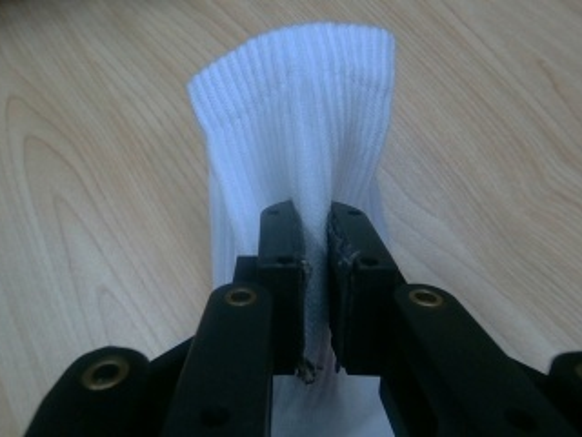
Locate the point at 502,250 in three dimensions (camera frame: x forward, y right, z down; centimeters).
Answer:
(16.1, 8.4, 1.3)

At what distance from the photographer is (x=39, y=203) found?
0.169 m

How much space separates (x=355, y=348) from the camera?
0.080 m

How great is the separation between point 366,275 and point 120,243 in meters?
0.122

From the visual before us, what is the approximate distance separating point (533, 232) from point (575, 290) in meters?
0.026

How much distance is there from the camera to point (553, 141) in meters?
0.180

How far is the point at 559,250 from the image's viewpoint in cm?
16.1

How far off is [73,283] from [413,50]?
0.627ft

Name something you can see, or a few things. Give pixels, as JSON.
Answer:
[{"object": "white ribbed sock", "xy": [299, 119]}]

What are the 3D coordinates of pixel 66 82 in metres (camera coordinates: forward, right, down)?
(0.194, -0.115, -0.069)

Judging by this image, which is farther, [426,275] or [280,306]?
[426,275]

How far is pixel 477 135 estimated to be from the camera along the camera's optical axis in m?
0.181

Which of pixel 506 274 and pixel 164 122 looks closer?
pixel 506 274

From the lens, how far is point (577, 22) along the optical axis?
206 mm

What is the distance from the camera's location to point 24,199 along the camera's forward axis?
6.69 inches

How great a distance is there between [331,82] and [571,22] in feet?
0.564

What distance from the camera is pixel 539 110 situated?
0.186 meters

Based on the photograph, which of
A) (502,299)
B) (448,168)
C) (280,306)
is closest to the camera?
(280,306)
